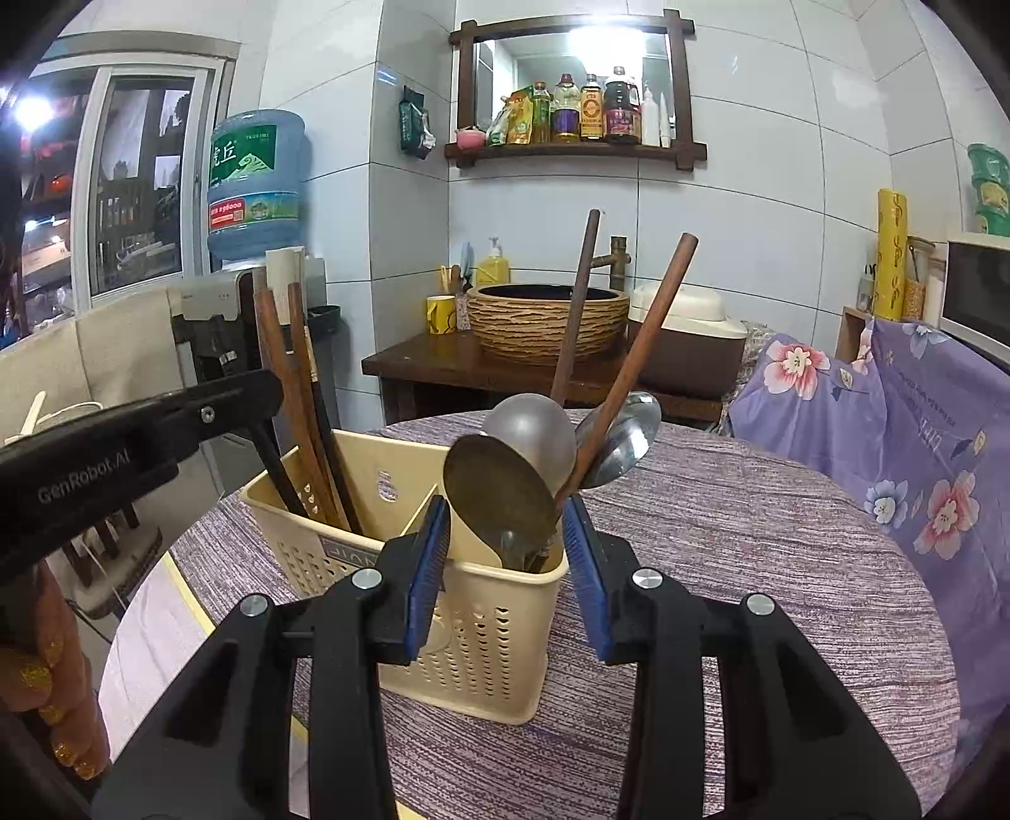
round table in view = Yep
utensil holder position in the image = x=480, y=638
